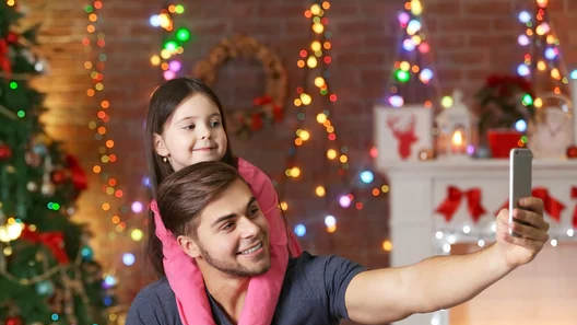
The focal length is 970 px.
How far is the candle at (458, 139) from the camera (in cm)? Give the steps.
Opposite edges: (457, 128), (459, 153)
Real span ≈ 11.2 cm
Apparent span = √((459 - 457)² + (153 - 128)²) = 25 px
Depth = focal length · real span / apparent span = 970 · 11.2 / 25 = 434.6 cm
